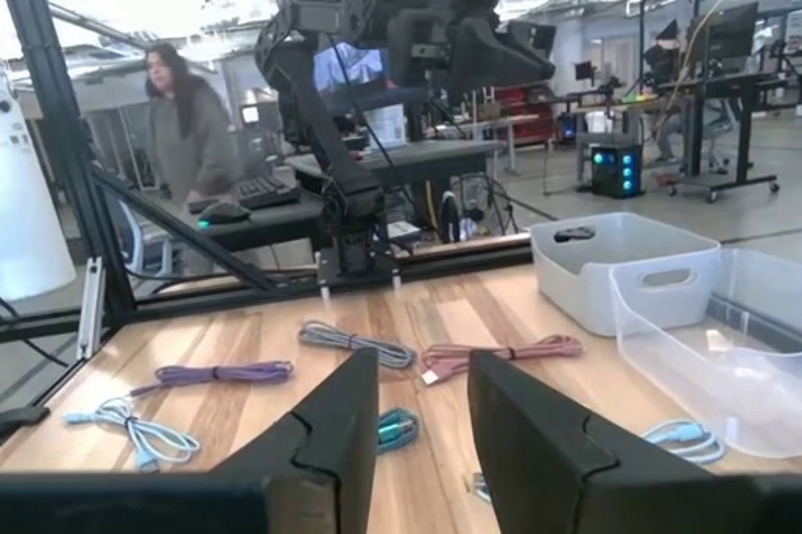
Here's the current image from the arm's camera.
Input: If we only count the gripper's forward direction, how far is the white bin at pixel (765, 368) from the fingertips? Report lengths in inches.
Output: The white bin at pixel (765, 368) is 7.4 inches ahead.
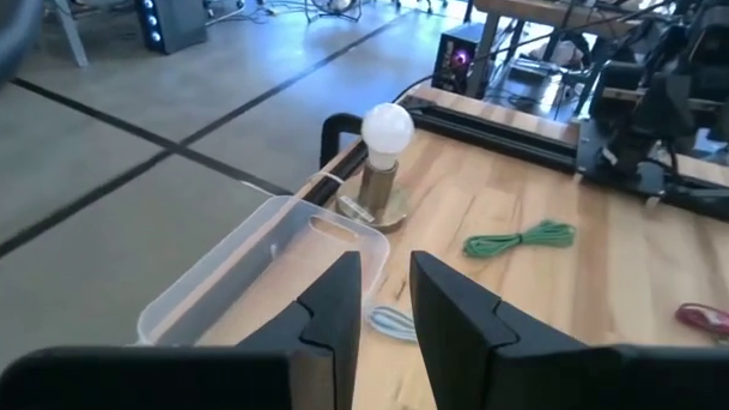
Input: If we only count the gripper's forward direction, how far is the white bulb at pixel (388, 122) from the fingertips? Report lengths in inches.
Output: The white bulb at pixel (388, 122) is 13.2 inches ahead.
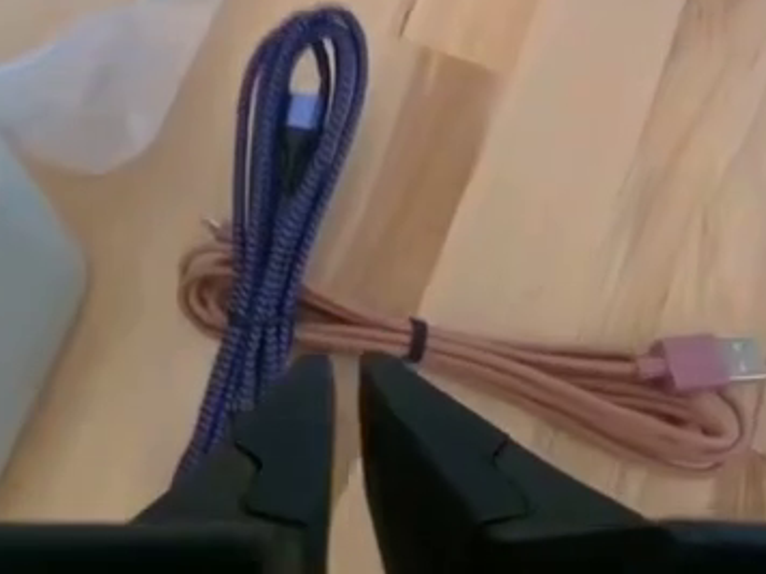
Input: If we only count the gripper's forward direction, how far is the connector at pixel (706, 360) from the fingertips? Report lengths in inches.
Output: The connector at pixel (706, 360) is 3.2 inches ahead.
